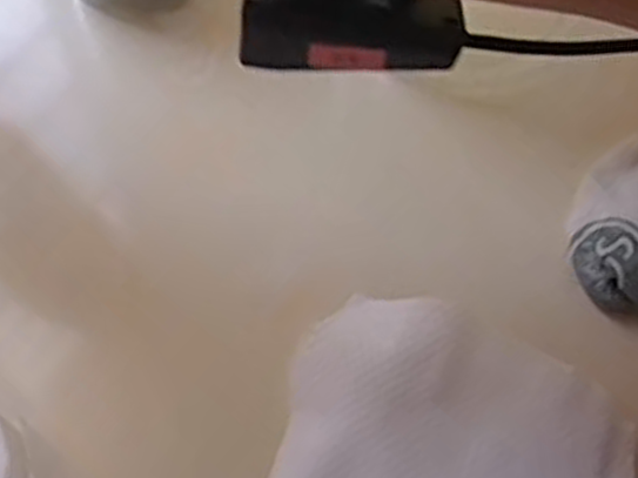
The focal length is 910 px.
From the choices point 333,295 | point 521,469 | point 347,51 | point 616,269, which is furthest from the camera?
point 333,295

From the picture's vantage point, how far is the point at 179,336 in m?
0.417

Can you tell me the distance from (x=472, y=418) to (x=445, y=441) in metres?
0.013

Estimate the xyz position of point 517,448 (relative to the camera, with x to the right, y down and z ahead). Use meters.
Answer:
(0.073, 0.077, 0.335)

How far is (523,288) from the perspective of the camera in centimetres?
40.1

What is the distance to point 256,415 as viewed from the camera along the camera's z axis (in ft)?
1.341

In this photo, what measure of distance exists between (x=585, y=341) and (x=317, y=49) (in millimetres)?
182

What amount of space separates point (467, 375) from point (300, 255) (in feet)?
0.360

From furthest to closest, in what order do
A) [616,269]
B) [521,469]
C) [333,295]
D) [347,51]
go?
[333,295] > [616,269] > [521,469] > [347,51]

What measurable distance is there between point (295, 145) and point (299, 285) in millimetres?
65

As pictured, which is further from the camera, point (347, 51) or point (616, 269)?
point (616, 269)

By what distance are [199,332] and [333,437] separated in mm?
105

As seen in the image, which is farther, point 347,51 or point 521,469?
point 521,469

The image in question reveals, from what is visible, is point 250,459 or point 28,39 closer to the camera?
point 250,459

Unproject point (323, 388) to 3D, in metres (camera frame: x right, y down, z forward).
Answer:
(0.002, 0.057, 0.346)

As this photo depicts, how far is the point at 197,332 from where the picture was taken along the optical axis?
41.8 centimetres

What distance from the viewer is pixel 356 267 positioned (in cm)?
41.6

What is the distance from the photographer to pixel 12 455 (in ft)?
0.833

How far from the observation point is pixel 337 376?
1.140 ft

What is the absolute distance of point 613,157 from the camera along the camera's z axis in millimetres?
411

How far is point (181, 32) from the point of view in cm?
44.1

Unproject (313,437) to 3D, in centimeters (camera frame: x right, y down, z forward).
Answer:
(-0.2, 7.5, 34.0)
